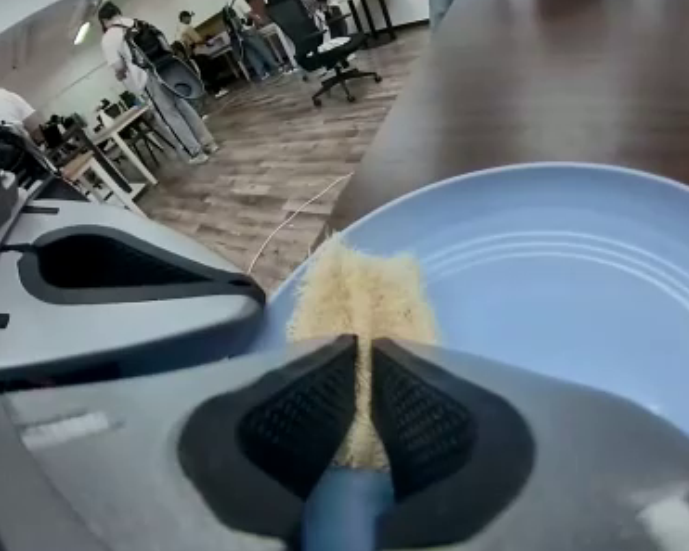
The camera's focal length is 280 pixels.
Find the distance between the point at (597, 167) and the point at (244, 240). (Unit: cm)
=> ~158.3 cm
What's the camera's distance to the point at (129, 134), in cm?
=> ~285.8 cm
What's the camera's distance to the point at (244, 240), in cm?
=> ~152.1 cm
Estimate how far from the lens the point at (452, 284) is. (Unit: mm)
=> ~135 mm
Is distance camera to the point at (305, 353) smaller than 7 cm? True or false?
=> false
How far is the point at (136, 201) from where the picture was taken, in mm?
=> ~2582 mm
